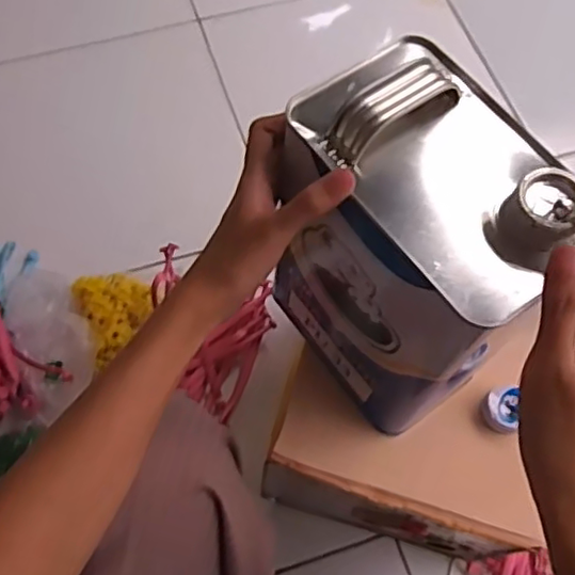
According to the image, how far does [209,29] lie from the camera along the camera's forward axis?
1007 mm

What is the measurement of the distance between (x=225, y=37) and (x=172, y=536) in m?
0.824

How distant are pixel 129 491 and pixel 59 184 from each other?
0.660m

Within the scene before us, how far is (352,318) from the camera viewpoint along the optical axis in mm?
440

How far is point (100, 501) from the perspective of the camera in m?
0.336

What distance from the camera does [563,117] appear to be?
98.8cm

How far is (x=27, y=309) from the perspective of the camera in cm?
75.9

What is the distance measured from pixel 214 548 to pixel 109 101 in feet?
2.507

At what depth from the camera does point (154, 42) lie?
1.001m

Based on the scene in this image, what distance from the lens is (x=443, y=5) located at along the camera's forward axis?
1.044 metres

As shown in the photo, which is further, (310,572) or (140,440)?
(310,572)

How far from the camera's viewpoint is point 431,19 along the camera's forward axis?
40.53 inches

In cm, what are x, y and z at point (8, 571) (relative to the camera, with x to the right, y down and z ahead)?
(-13.0, 13.2, 30.4)

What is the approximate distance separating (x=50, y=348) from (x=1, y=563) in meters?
0.462

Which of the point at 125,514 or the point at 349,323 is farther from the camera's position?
the point at 349,323

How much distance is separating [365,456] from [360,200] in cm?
25.4

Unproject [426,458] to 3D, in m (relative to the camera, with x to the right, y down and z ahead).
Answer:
(0.112, 0.139, 0.543)

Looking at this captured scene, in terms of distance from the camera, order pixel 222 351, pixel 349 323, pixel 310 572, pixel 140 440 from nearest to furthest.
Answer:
1. pixel 140 440
2. pixel 349 323
3. pixel 310 572
4. pixel 222 351

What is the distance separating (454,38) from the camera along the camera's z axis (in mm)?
1013

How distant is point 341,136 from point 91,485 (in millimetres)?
225

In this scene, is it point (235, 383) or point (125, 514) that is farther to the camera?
point (235, 383)

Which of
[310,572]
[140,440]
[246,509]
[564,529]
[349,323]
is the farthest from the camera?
[310,572]

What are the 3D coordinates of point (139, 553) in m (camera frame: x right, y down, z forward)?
(-0.081, 0.145, 0.360)
